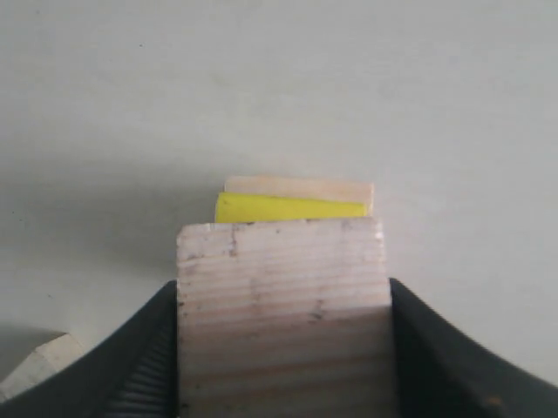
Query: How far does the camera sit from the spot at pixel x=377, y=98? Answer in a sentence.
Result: The spot at pixel x=377, y=98 sits 309 millimetres from the camera.
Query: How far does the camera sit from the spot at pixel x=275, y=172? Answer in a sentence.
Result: The spot at pixel x=275, y=172 sits 316 millimetres from the camera.
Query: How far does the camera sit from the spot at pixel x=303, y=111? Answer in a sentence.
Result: The spot at pixel x=303, y=111 sits 315 millimetres from the camera.
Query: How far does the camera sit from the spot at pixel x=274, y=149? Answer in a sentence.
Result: The spot at pixel x=274, y=149 sits 317 millimetres from the camera.
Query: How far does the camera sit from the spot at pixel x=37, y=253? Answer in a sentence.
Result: The spot at pixel x=37, y=253 sits 337 millimetres from the camera.
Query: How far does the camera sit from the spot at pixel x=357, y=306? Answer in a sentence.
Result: The spot at pixel x=357, y=306 sits 98 millimetres from the camera.
